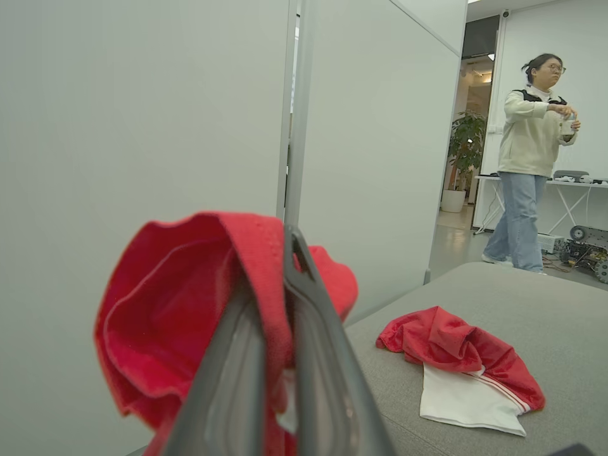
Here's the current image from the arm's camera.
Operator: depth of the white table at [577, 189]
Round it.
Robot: approximately 320 cm
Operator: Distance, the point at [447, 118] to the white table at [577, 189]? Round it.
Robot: approximately 275 cm
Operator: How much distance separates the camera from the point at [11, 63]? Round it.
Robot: approximately 34 cm
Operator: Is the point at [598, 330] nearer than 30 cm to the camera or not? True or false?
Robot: false
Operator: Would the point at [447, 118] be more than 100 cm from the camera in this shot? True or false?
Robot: true
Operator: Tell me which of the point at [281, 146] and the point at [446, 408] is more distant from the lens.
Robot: the point at [281, 146]
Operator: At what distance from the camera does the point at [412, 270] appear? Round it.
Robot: approximately 145 cm
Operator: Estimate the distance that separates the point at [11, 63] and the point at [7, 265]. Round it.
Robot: approximately 28 cm
